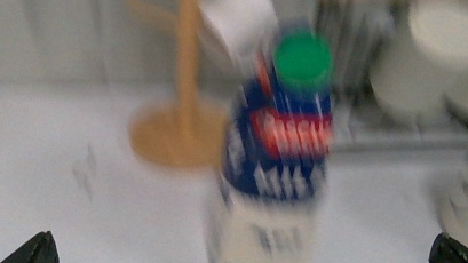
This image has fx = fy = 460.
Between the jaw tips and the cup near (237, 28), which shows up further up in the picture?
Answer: the cup near (237, 28)
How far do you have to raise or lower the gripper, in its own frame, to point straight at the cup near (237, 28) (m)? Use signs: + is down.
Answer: 0.06
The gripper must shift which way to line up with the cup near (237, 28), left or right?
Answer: right
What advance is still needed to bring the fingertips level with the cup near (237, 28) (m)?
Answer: 0.36
